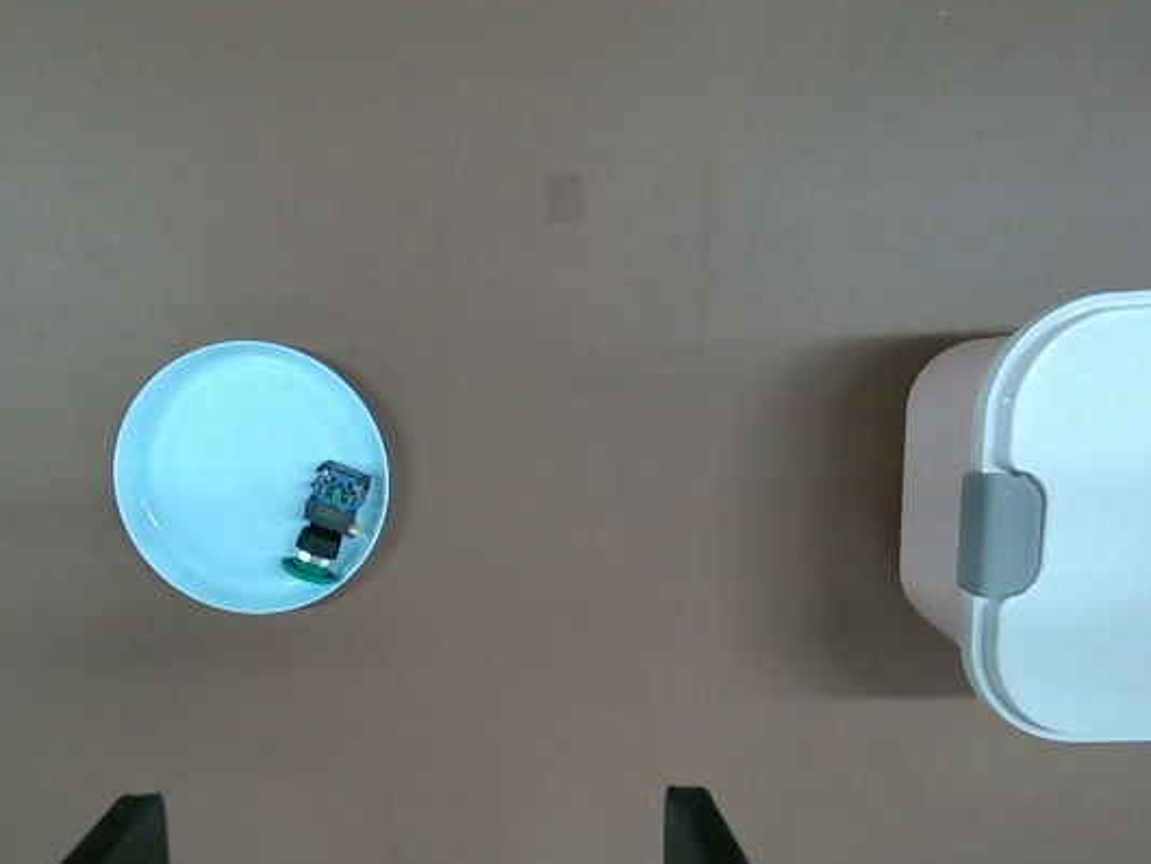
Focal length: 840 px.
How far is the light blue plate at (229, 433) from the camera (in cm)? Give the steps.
Actual size: about 18.6 cm
Opposite edges: (127, 415), (377, 540)
Size in pixels = sqrt((377 - 127)^2 + (540 - 415)^2) = 280 px
Depth = focal length * actual size / size in pixels = 840 * 18.6 / 280 = 55.8 cm
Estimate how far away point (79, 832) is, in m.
0.619
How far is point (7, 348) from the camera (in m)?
0.563
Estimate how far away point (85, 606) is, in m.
0.591
